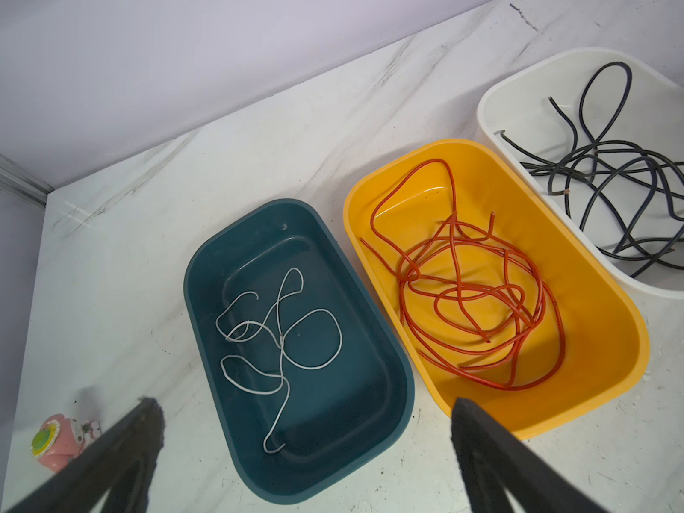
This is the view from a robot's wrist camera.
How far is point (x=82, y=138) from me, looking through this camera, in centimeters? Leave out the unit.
44.4
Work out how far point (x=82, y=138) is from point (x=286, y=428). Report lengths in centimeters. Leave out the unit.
54.7
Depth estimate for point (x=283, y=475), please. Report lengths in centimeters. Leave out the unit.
25.3
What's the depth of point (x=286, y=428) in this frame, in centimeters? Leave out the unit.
28.9
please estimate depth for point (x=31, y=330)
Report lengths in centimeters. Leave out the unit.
36.8
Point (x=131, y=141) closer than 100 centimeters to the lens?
yes
